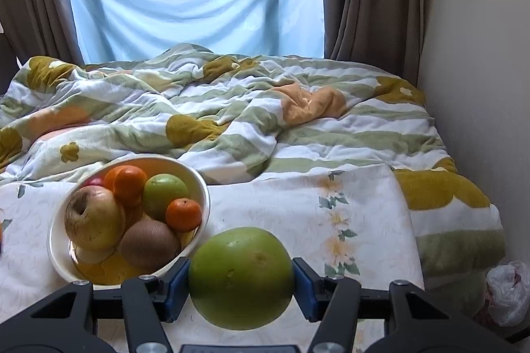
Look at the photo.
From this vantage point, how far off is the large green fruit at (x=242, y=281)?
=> about 11.1 centimetres
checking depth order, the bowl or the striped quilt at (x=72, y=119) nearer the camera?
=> the bowl
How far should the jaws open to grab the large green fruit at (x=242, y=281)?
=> about 4.3 centimetres
